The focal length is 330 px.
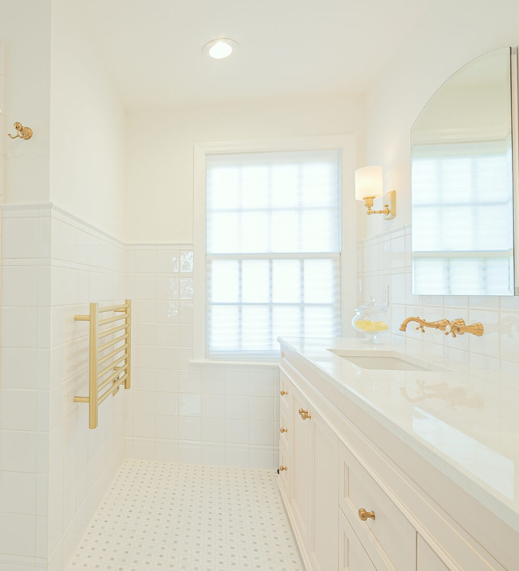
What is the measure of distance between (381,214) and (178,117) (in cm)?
157

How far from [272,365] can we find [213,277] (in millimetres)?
734

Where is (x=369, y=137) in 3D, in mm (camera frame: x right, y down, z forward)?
(734, -988, 2221)

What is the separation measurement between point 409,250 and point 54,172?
170 cm

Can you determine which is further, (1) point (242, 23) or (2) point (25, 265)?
(1) point (242, 23)

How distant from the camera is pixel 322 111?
230cm

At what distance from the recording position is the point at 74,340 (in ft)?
5.21

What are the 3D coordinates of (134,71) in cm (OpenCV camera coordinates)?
(-76, -131, 203)

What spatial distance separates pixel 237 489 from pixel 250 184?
6.51 ft

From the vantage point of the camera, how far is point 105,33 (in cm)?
174

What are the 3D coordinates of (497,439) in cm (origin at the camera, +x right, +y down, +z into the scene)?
(42, 27, 59)

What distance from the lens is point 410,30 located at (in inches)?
67.8

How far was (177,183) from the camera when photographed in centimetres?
236

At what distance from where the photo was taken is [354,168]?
2.27 metres

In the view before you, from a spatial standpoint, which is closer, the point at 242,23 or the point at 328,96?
the point at 242,23

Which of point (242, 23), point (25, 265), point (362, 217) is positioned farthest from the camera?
point (362, 217)

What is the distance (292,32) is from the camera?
1738 mm

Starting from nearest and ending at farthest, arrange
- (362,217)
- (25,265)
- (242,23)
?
(25,265) < (242,23) < (362,217)

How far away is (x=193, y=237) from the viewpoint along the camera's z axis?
7.66ft

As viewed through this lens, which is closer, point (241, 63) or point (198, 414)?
point (241, 63)

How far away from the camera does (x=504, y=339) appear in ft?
3.58

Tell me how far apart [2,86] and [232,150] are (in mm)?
1290

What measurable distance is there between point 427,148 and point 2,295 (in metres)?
1.96
